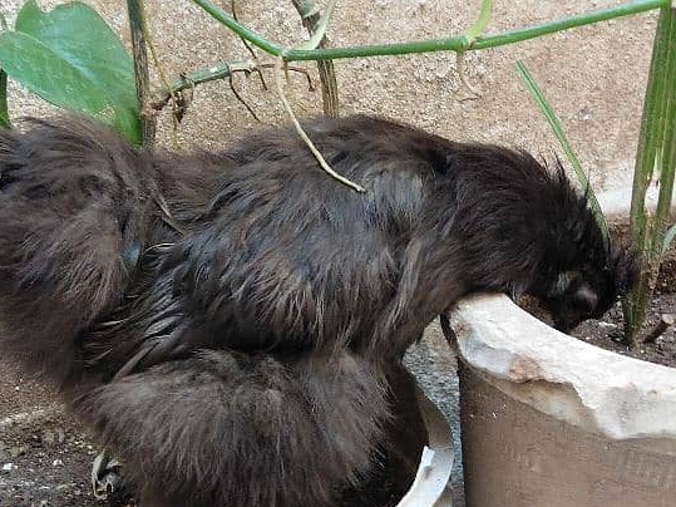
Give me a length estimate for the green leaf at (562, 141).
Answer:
11.6 cm
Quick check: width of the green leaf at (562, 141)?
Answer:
0.6 cm
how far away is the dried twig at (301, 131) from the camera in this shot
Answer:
80.0 cm
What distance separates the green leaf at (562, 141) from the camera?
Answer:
91.0 cm
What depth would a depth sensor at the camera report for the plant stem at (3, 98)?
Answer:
87.8 cm
